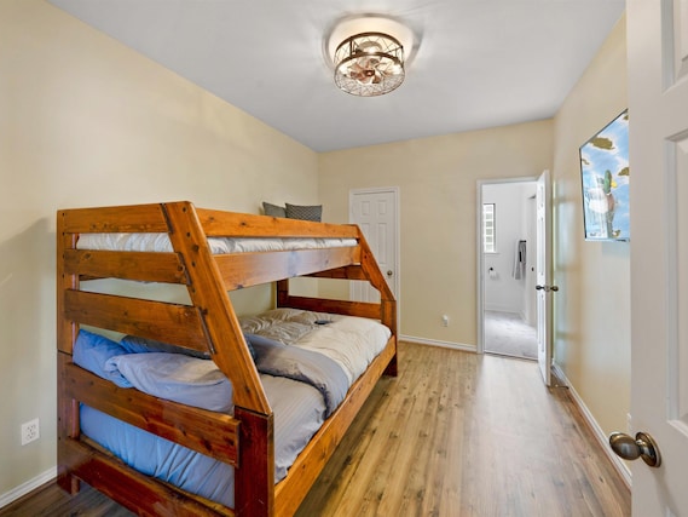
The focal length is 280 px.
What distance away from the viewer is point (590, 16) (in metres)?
1.63

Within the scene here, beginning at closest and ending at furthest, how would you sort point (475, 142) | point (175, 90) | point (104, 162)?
1. point (104, 162)
2. point (175, 90)
3. point (475, 142)

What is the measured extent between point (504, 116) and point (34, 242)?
3.90 m

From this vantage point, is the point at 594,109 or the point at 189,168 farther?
the point at 189,168

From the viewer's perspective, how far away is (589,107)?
2.04 m

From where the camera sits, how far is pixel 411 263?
12.3 ft

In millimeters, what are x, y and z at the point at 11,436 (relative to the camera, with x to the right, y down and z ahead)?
(-1706, 913, 1505)

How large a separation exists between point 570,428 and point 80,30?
4.13 metres

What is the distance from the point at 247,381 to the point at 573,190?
2.80 meters

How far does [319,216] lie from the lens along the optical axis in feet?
11.4

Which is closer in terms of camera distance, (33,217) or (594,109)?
(33,217)

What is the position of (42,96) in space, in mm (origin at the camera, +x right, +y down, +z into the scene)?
(-1660, -897, 1612)

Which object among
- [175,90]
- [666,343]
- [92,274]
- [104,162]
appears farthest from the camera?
[175,90]

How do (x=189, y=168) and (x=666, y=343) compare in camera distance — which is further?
(x=189, y=168)

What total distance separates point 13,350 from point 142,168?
1287 mm

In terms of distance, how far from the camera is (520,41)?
185cm

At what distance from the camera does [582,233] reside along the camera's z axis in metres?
2.17

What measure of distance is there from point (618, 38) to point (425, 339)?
10.3 ft

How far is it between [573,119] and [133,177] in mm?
3493

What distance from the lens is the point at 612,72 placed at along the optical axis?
173 cm

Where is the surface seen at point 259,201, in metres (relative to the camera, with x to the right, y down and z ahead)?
(-0.95, -0.65, 3.24)

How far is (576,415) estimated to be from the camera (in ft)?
6.95

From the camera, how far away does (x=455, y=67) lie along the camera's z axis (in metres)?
2.12
